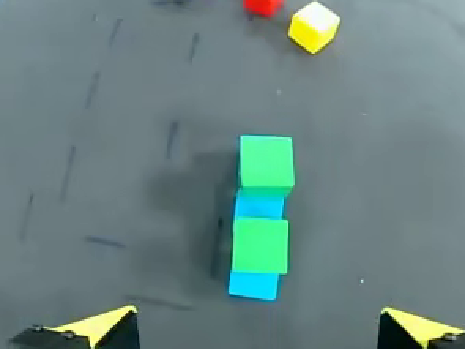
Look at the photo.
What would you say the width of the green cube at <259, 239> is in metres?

0.029m

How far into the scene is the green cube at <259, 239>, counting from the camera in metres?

0.178m

